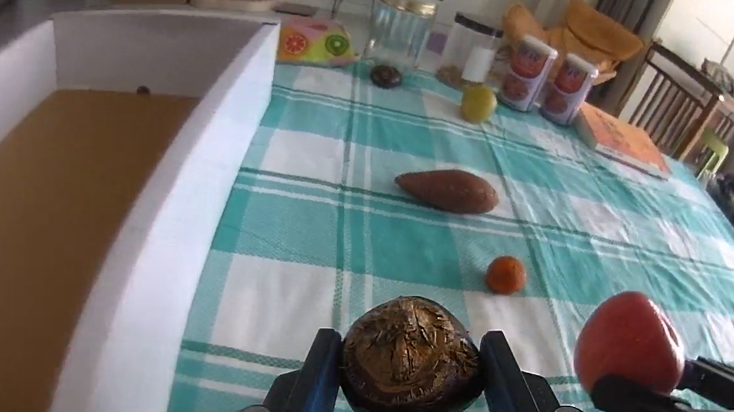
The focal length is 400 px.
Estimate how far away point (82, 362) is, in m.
0.096
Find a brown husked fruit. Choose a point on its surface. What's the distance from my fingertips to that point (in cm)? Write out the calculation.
Where the fingertips would meet: pixel (407, 341), depth ≈ 13.1 cm
Brown husked fruit: pixel (412, 373), depth ≈ 9.8 cm
Ahead = object depth − fingertip depth = 9.8 − 13.1 = -3.3 cm
Right of the fingertips ≈ 0.1 cm
Down from the fingertips ≈ 0.0 cm
Straight-line distance = √(ahead² + right² + down²) = √((-3.3)² + 0.1² + 0.0²) = 3.3 cm
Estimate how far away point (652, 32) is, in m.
1.931
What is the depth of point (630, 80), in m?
2.147
